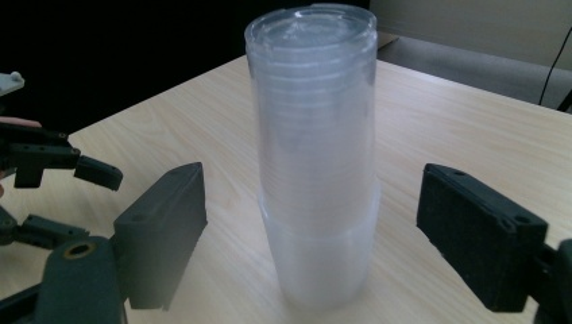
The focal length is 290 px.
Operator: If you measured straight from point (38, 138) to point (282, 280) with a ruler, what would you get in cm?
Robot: 23.9 centimeters
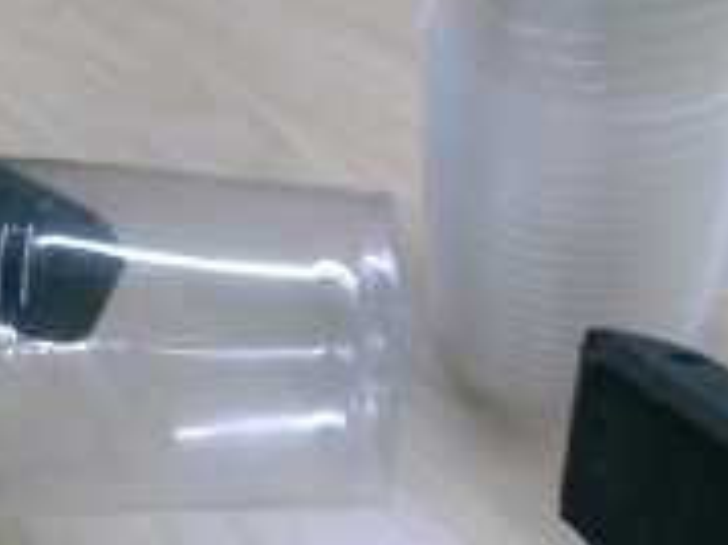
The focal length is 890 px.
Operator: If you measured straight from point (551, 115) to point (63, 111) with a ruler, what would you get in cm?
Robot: 24.1 centimeters
